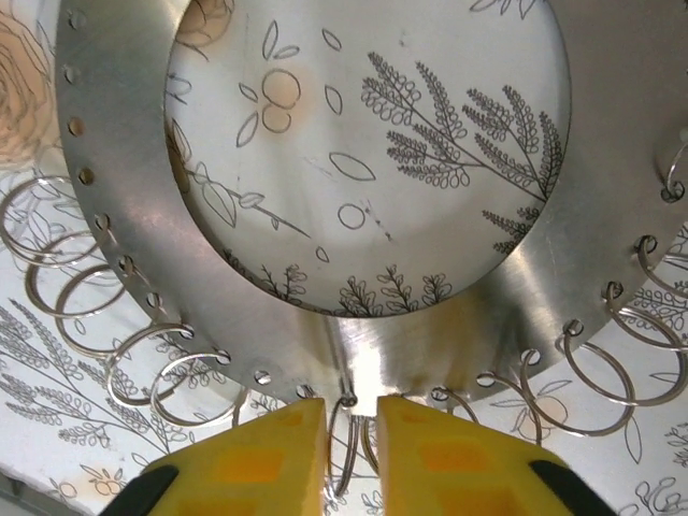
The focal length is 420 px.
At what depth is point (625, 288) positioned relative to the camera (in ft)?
0.306

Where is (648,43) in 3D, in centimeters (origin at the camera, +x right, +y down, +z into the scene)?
(5.9, -4.2, 8.1)

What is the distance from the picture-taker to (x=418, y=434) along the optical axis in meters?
0.072

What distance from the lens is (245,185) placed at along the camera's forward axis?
99mm

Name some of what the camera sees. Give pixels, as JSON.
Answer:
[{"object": "large flat grey metal keyring", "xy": [430, 348]}]

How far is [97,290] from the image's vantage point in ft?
0.366

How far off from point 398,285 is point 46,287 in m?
0.096

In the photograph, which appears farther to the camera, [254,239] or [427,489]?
[254,239]

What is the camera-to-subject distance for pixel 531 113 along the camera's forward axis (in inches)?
3.43

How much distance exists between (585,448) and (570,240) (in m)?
0.055

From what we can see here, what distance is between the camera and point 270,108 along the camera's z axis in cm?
9.4

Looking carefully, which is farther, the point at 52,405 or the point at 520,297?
the point at 52,405

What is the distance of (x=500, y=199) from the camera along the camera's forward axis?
3.63 inches

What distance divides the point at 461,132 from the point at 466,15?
23 mm

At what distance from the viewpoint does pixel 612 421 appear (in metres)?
0.102

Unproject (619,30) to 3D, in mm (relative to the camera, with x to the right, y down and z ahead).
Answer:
(53, -44, 81)

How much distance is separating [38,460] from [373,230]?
12.9 centimetres

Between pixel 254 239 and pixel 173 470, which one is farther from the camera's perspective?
pixel 254 239
